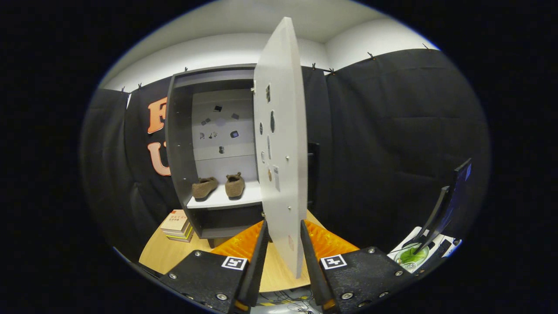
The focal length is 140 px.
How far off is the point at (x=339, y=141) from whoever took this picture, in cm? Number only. 119.3
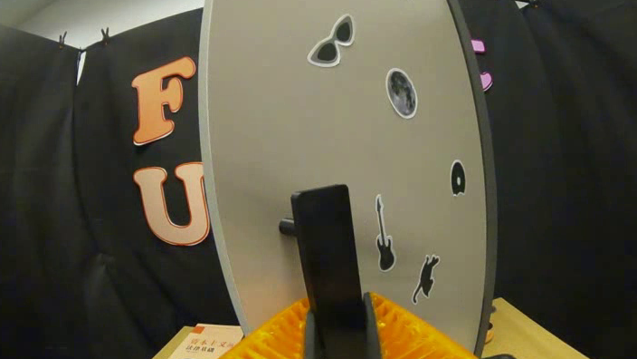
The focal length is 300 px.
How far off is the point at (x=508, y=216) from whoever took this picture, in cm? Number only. 86.6
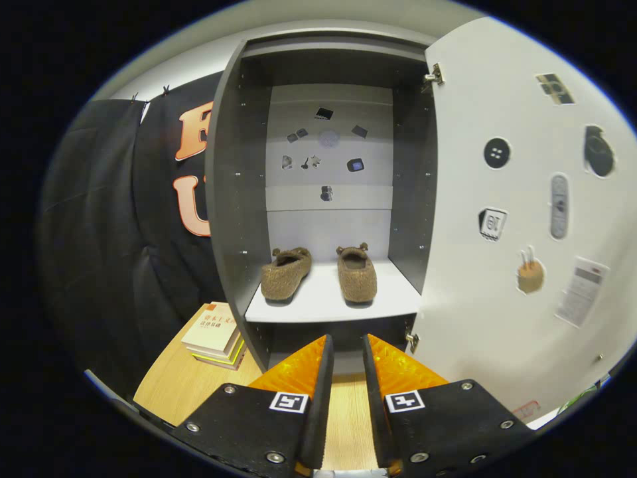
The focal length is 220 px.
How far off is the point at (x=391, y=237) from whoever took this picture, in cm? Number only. 60.0
